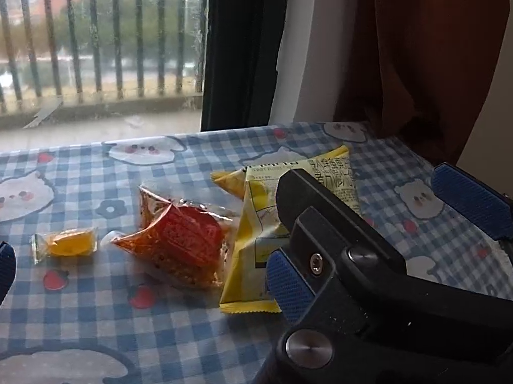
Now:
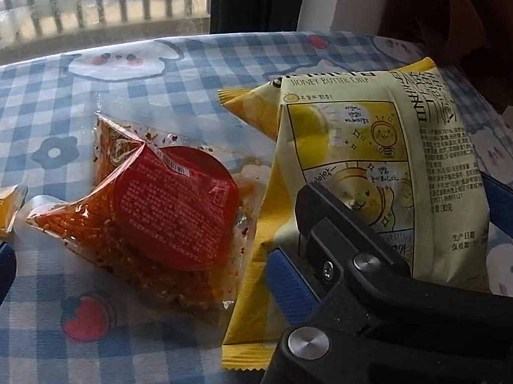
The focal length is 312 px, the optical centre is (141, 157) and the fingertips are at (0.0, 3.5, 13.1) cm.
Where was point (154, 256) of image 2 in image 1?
[181, 258]
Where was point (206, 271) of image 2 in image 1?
[207, 267]
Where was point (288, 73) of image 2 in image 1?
[254, 160]
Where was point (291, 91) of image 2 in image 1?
[251, 174]
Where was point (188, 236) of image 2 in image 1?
[197, 249]
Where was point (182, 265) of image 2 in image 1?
[195, 263]
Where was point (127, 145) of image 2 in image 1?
[160, 204]
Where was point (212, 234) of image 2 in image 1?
[208, 249]
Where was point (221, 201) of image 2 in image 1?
[213, 235]
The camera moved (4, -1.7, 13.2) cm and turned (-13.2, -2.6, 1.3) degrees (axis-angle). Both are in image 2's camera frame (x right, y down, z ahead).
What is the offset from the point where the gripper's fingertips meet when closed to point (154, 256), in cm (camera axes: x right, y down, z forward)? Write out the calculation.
Match in image 1: (181, 258)
Lens distortion: too large to triangulate
Estimated depth ≈ 12.6 cm
Right of the camera = (x - centre x) · depth / focal length = (154 - 141) · 12.6 / 312 = 0.5 cm
Down from the camera = (y - centre y) · depth / focal length = (256 - 157) · 12.6 / 312 = 4.0 cm
From the fingertips = (right, down, depth) - fingertips = (0.5, 4.0, 12.6) - (0.0, 3.5, 13.1) = (0.5, 0.5, -0.5) cm
Between the fingers? yes
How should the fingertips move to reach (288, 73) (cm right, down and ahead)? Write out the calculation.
Match in image 1: (254, 160)
Lens distortion: too large to triangulate
Estimated depth ≈ 24.2 cm
Right of the camera ≈ 12.7 cm
Down from the camera ≈ -7.4 cm
From the fingertips = (right, down, depth) - fingertips = (12.7, -7.4, 24.2) - (0.0, 3.5, 13.1) = (12.7, -10.9, 11.1) cm
Between the fingers? no
